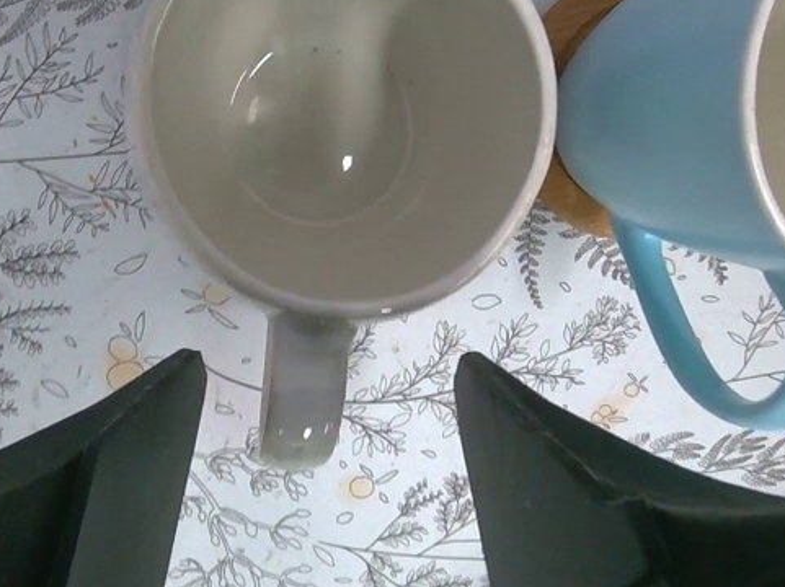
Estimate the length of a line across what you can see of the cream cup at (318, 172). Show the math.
Physical span ≈ 7.6 cm
Endpoints: (173, 232), (553, 76)
Apparent span = √((553 - 173)² + (232 - 76)²) = 411 px
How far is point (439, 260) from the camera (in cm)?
12.8
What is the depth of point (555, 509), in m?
0.084
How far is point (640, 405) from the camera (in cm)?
24.0
